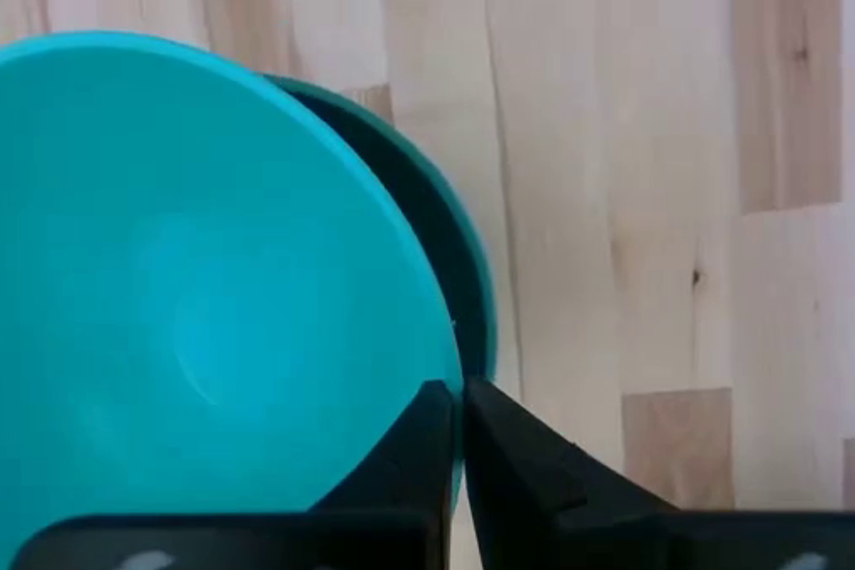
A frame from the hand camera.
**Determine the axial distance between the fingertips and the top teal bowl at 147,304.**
approximately 2.2 in

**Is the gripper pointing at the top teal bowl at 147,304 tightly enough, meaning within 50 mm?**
nope

